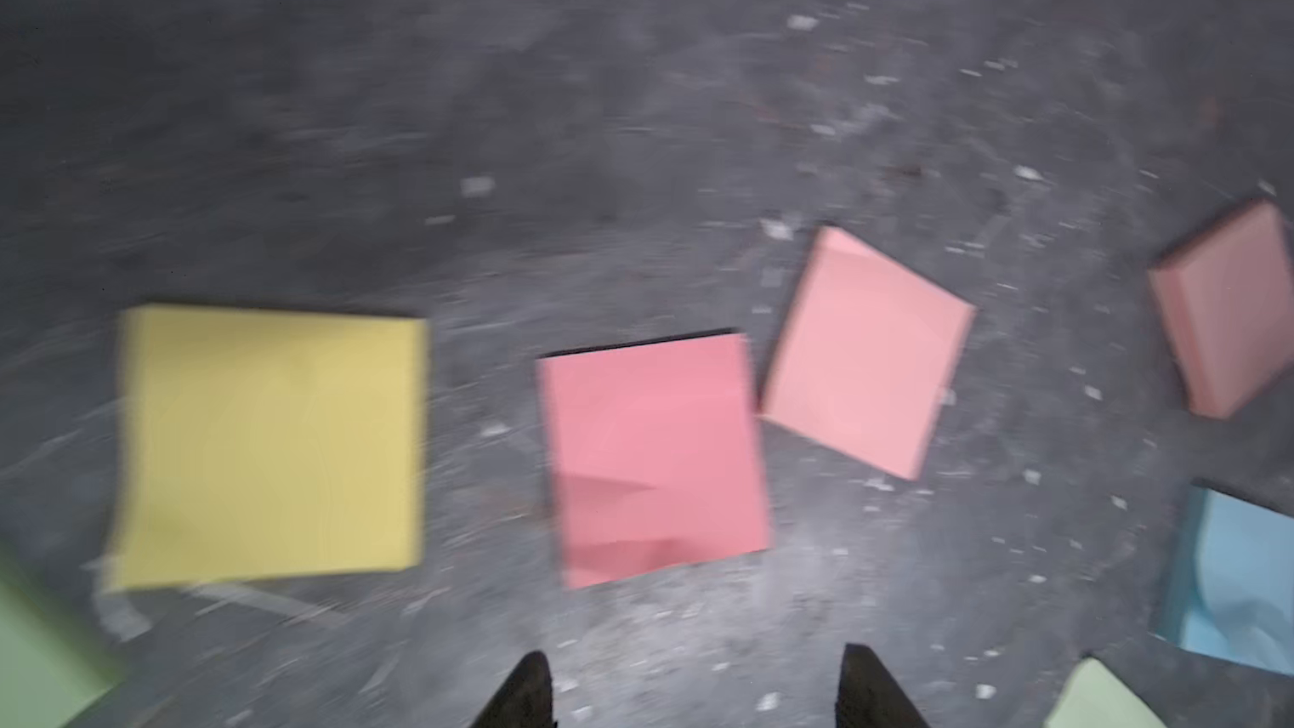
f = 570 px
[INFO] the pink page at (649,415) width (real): 7.7 cm
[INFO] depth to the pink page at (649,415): 21.0 cm
